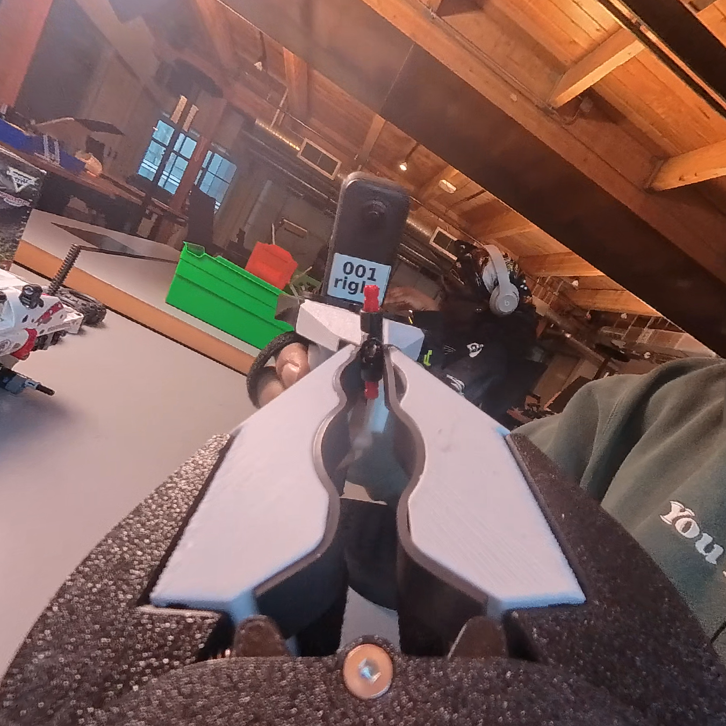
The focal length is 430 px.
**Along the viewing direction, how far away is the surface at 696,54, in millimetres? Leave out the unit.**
2451

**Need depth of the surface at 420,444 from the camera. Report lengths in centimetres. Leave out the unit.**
9.3

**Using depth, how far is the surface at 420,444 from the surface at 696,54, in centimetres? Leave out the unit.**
342.7

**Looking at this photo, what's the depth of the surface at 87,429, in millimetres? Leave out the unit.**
341

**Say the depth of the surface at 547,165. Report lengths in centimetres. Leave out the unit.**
400.3

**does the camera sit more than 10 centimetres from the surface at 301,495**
No

